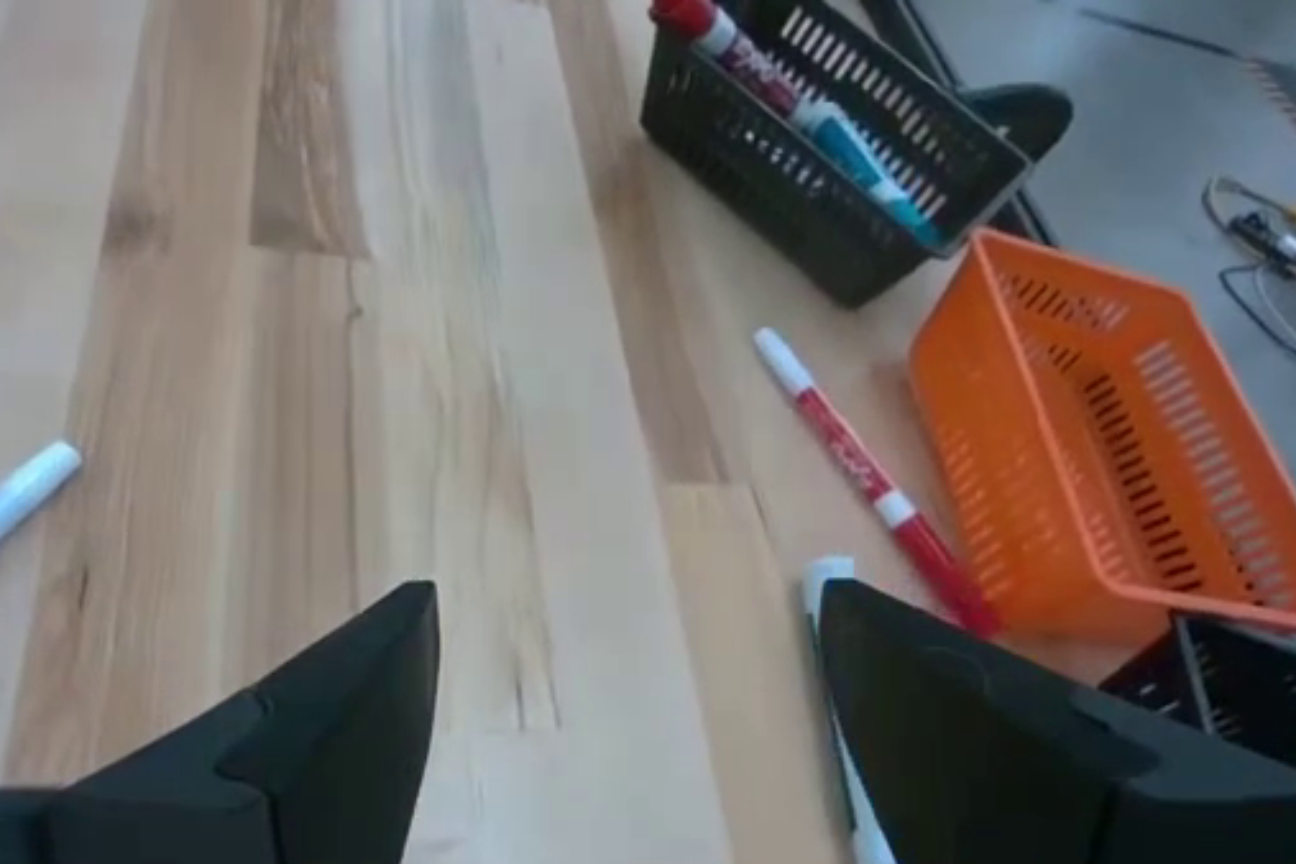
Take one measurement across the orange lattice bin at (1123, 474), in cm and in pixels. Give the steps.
Actual span ≈ 14.9 cm
Edges: (974, 233), (1176, 609)
Span in the image = √((1176 - 974)² + (609 - 233)²) = 427 px
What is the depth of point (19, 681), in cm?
19.0
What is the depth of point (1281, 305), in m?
2.45
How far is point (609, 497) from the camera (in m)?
0.27
